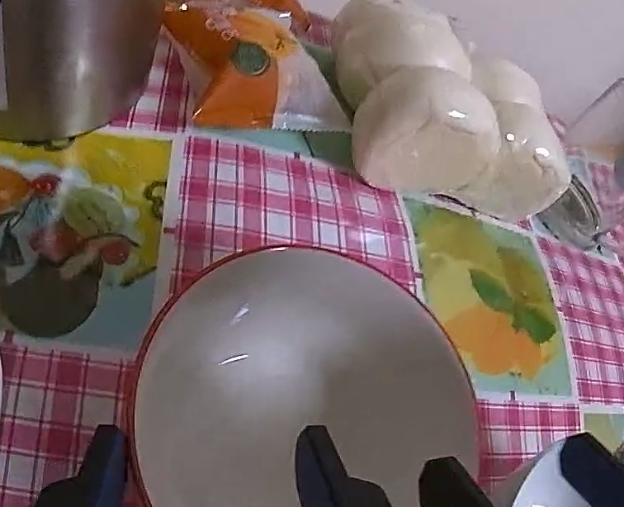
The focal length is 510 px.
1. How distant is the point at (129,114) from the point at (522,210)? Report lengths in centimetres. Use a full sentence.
As the crow flies, the point at (522,210) to the point at (129,114) is 24.6 cm.
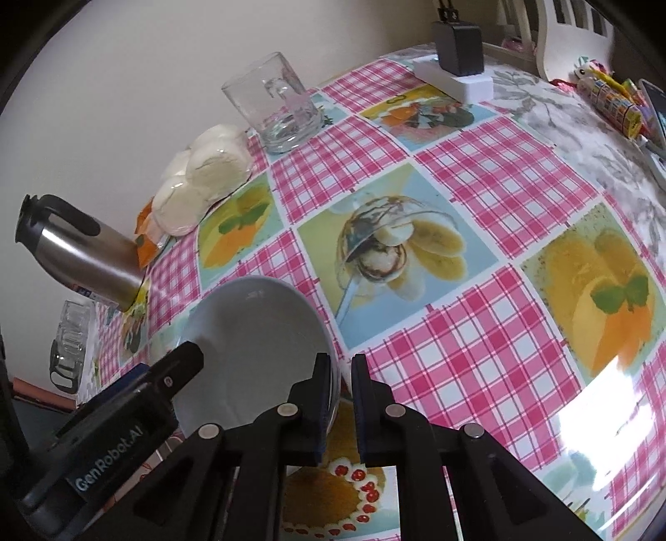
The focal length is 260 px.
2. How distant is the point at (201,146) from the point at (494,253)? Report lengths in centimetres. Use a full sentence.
As the crow flies, the point at (494,253) to the point at (201,146) is 32.6 cm.
